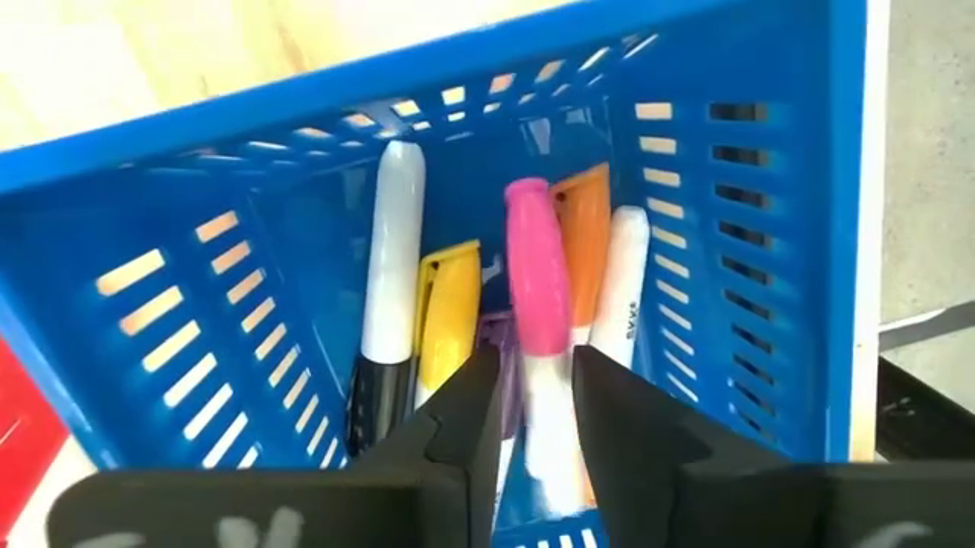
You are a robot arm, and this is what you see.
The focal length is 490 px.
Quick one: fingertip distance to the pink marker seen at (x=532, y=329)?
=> 0.7cm
